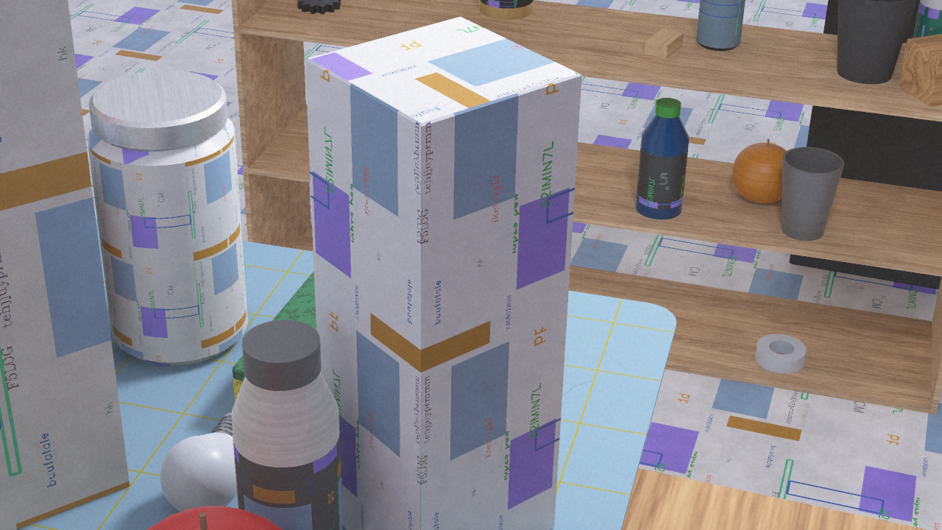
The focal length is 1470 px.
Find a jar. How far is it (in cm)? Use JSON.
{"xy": [168, 216], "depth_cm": 69.7}
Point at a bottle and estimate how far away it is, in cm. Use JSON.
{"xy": [287, 430], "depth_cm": 56.7}
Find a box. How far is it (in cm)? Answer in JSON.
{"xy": [444, 273], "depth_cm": 53.3}
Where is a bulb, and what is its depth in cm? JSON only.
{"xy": [201, 470], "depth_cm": 62.8}
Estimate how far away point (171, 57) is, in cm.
272.8
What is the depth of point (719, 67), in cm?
172.7
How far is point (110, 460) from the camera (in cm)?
65.1
